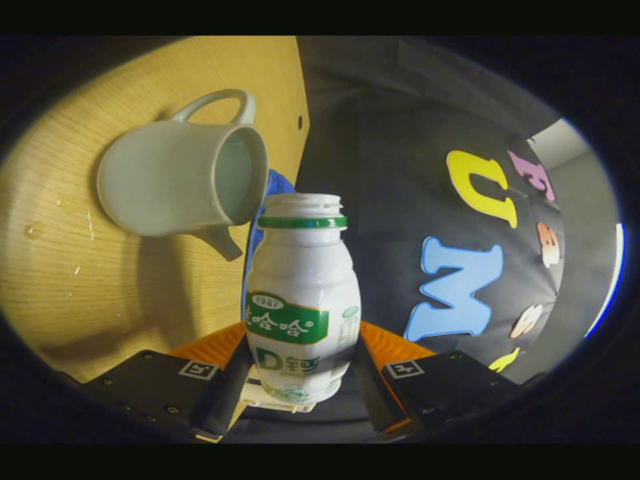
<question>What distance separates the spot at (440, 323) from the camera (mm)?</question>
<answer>around 462 millimetres</answer>
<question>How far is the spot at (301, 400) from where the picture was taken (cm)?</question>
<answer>around 9.1 centimetres</answer>
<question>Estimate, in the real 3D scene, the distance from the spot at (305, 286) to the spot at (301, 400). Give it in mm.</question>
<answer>around 99 millimetres</answer>
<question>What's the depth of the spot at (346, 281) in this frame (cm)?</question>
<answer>around 9.2 centimetres</answer>
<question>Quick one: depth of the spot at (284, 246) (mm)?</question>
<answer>around 84 millimetres</answer>
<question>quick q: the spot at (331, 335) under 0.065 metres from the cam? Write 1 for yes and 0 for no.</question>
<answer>0</answer>
